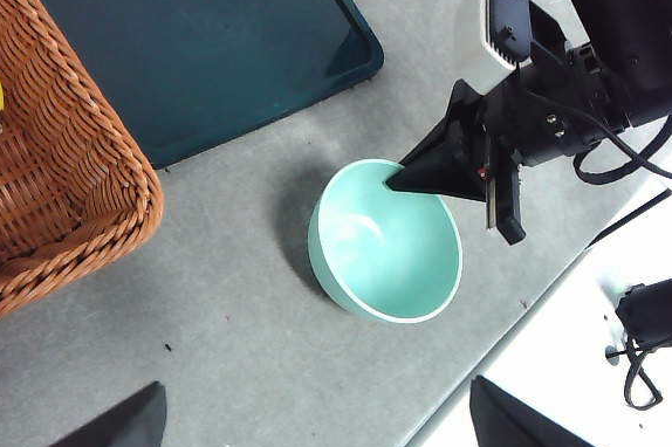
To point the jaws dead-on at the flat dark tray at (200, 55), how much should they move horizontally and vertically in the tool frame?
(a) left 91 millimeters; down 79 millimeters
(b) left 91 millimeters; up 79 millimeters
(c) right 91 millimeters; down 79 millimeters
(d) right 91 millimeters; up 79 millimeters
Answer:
b
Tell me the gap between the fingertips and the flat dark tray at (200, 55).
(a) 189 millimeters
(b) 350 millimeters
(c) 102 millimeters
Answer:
b
